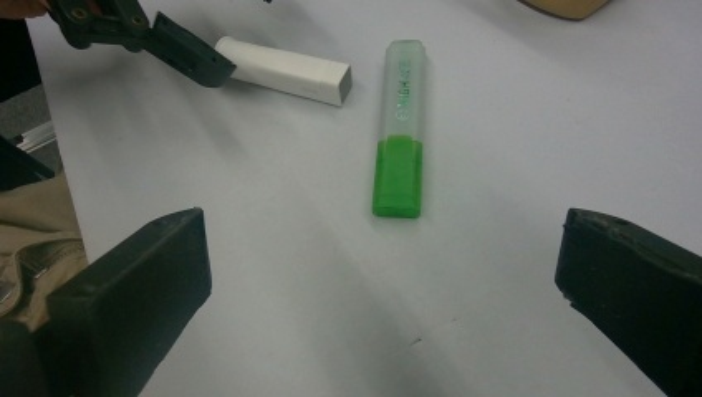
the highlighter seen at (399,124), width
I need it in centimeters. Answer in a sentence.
To grasp the highlighter seen at (399,124), the gripper must open about 2.3 centimeters.
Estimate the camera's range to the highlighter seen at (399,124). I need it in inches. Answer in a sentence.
The camera sees the highlighter seen at (399,124) at a depth of 7.6 inches.
